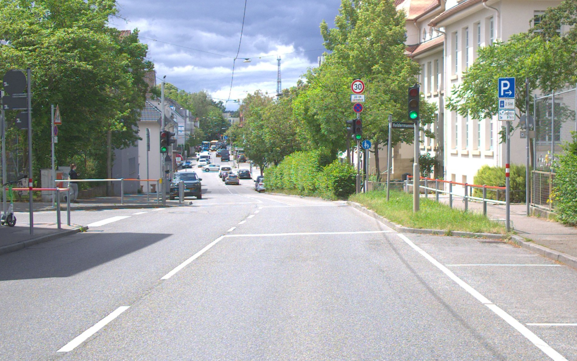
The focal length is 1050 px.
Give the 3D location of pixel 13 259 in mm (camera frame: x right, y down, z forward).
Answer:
(-5218, 1477, 19927)

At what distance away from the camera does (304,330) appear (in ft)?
33.8

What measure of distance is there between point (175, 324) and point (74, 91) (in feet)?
118

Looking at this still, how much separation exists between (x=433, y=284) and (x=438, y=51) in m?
63.5

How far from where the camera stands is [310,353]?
8.97 metres

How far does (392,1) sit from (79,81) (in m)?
34.4

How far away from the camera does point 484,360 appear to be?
8548mm

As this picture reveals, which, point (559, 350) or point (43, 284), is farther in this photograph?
point (43, 284)

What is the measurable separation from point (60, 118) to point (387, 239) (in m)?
25.6

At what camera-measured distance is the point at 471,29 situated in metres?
55.3

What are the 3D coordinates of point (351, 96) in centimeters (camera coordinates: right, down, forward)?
(285, -380, 4795)

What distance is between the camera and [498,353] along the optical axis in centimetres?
881

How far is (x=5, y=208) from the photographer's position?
26.7m

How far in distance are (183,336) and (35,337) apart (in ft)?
4.54

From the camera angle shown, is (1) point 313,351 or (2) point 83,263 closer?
(1) point 313,351

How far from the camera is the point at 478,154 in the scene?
5404 cm

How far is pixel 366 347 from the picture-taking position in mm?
9196

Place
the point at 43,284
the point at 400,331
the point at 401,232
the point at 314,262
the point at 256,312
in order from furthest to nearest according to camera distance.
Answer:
the point at 401,232, the point at 314,262, the point at 43,284, the point at 256,312, the point at 400,331

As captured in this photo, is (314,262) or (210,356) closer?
(210,356)

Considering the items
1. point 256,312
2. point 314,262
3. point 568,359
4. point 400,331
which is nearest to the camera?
point 568,359

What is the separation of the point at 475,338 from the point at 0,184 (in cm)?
1886

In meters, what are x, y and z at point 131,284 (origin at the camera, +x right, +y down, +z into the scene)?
(-2.19, 1.43, 14.62)

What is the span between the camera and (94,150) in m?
56.6
